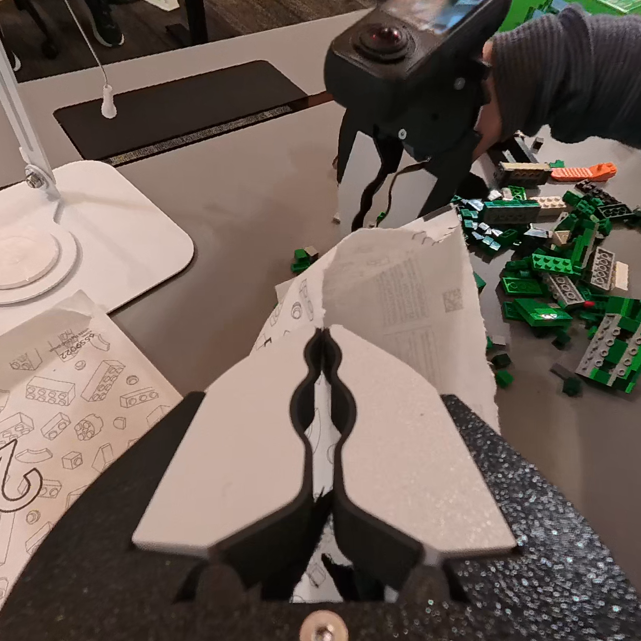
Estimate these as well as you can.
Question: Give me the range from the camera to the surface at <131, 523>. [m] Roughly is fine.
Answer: Depth: 0.06 m.

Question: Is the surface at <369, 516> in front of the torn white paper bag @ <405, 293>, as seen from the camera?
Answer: Yes

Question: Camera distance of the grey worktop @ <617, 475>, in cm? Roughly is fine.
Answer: 26 cm, roughly.

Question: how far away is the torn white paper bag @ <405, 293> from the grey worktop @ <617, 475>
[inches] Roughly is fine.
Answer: They're about 9 in apart.

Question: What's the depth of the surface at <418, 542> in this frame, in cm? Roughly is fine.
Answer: The camera is 6 cm from the surface at <418, 542>.

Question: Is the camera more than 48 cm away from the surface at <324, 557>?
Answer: No

